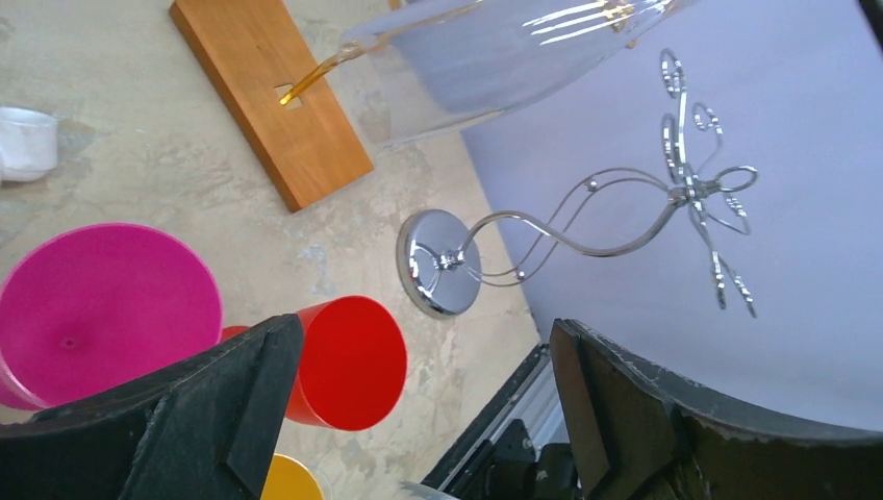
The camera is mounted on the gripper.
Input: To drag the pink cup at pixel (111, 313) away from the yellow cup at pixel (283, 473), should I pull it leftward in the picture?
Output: Yes
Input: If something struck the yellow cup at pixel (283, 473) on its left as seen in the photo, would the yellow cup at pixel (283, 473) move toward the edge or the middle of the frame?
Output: The middle
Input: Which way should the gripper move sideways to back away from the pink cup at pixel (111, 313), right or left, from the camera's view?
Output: Right
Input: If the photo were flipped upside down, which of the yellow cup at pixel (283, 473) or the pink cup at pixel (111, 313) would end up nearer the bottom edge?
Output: The pink cup
